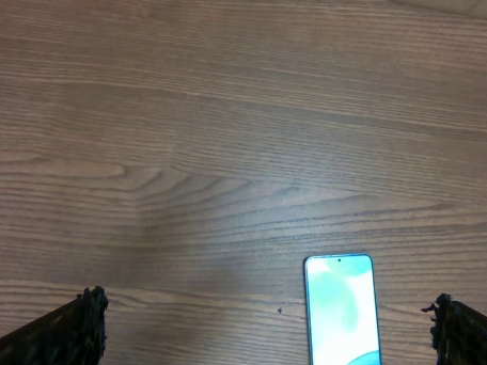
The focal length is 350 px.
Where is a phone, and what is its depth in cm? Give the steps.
Position in the image: (340, 273)
Endpoints: (307, 322), (377, 318)
Span in the image = √((377 - 307)² + (322 - 318)²) = 70 px
Physical span ≈ 7.5 cm
Depth = focal length · physical span / span in the image = 350 · 7.5 / 70 = 37.5 cm
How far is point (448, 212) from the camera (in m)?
0.408
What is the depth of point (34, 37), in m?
0.369
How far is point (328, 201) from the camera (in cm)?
38.9
